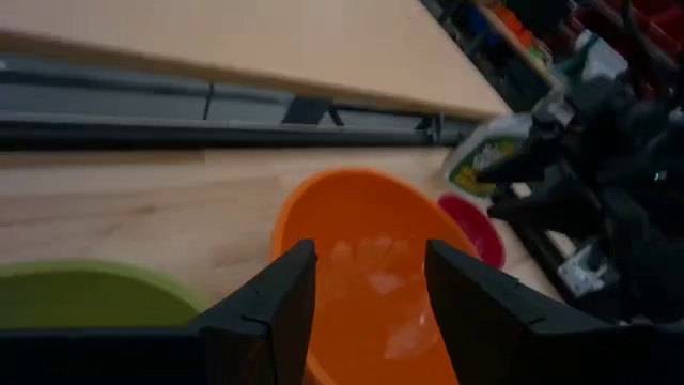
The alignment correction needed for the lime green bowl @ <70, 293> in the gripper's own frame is 6.2 inches to the left and 2.2 inches down.
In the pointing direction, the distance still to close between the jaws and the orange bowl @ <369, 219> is 8.8 inches.
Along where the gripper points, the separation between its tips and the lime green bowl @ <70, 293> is 2.2 inches.
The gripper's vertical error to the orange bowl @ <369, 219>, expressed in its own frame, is 3.4 inches down.
